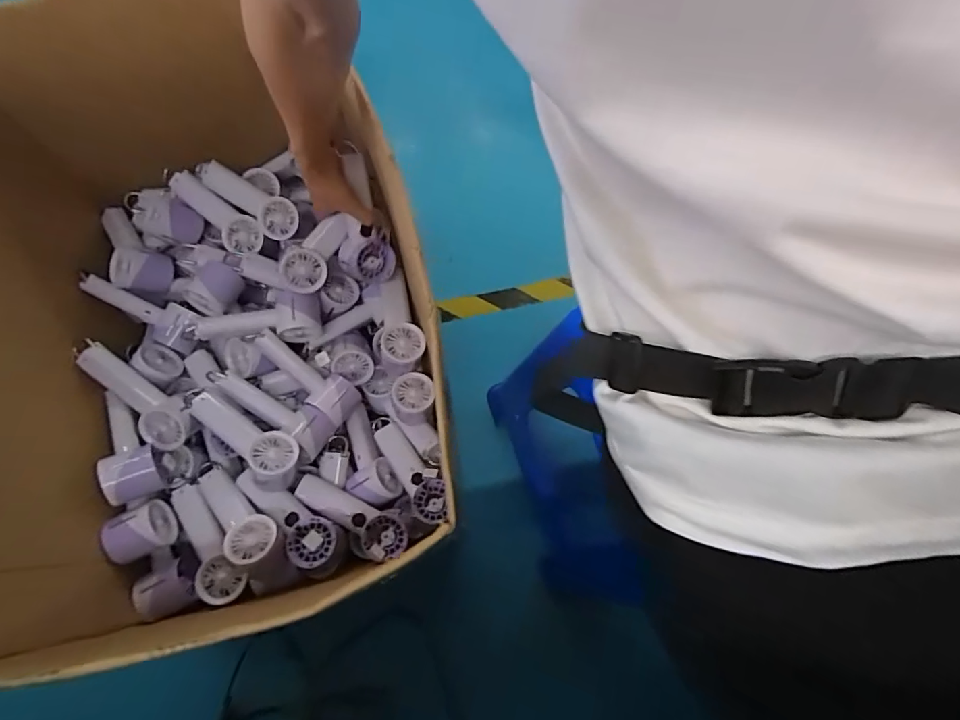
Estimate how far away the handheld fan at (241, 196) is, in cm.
75.7
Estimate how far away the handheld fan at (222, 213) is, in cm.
77.5
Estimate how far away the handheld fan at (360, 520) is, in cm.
69.8
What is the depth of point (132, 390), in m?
0.668
